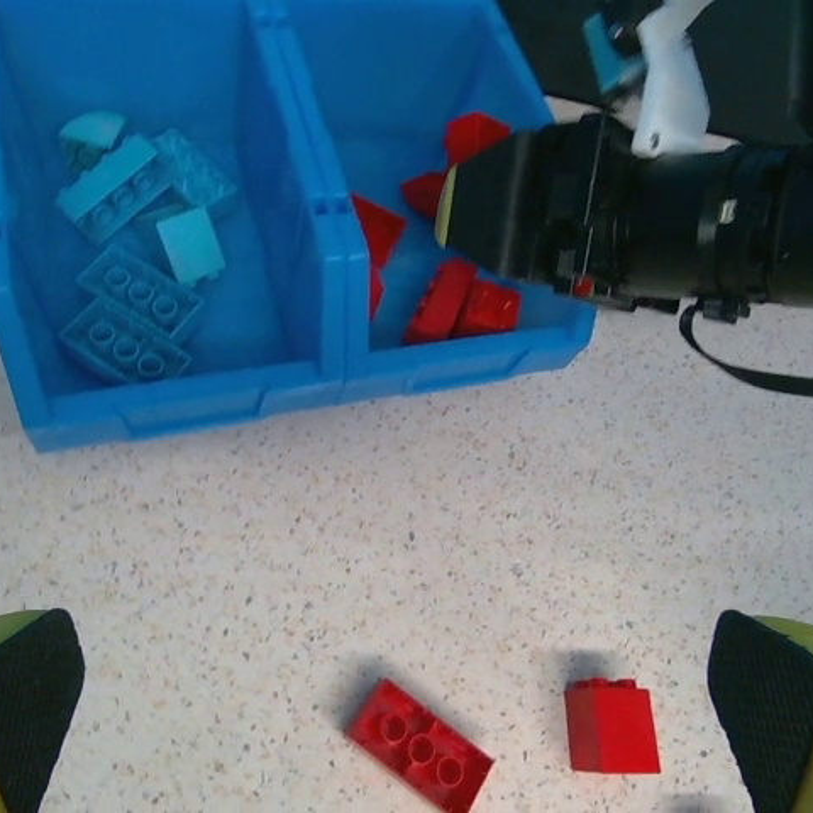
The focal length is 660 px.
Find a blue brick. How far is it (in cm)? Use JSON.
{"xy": [105, 339], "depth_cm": 36.0}
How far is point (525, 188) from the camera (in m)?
0.268
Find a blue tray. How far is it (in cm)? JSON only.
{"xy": [327, 85], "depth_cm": 44.4}
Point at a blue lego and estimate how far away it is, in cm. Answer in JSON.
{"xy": [127, 178], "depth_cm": 39.3}
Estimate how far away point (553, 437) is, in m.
0.422
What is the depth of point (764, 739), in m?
0.081
